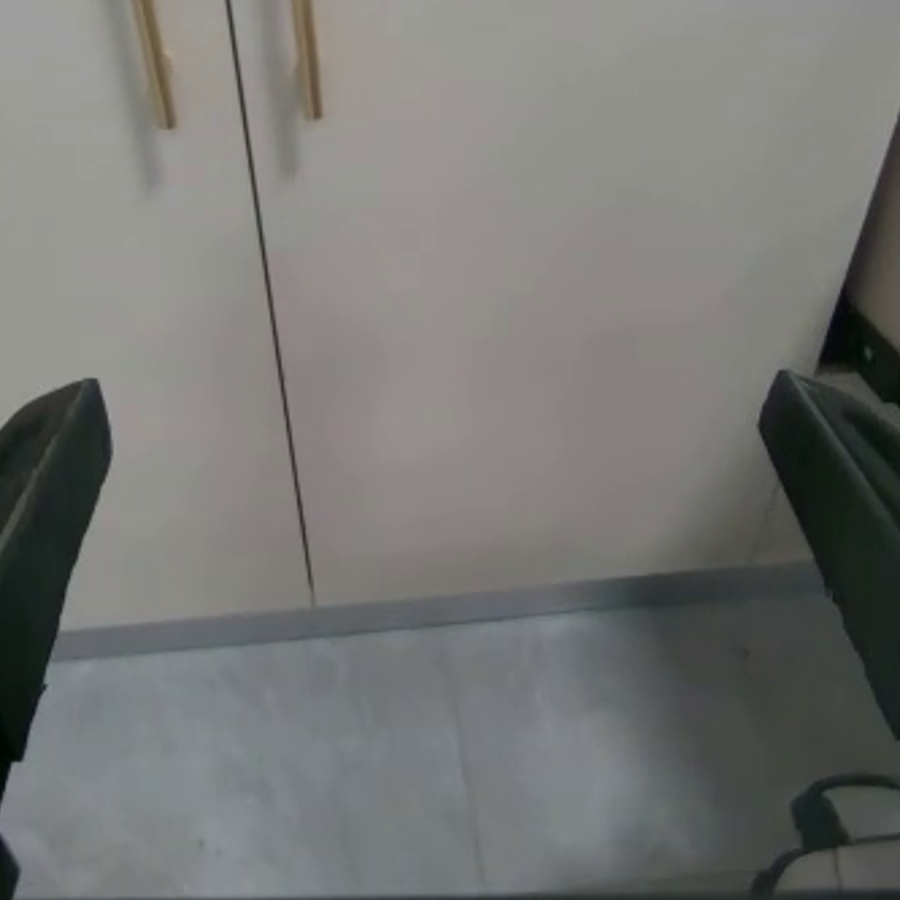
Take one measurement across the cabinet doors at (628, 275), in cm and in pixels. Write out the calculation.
Physical size ≈ 40.6 cm
Opposite edges: (271, 275), (841, 275)
Size in the image = 841 − 271 = 570 px
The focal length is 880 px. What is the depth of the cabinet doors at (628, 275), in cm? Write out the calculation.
Distance = focal length × physical size ÷ size in the image = 880 × 40.6 ÷ 570 = 62.7 cm
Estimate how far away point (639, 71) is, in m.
0.52
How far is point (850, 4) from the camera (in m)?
0.50
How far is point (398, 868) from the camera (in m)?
0.73
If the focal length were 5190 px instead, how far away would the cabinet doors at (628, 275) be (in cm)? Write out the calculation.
Distance = focal length × physical size ÷ size in the image = 5190 × 40.6 ÷ 570 = 369.7 cm
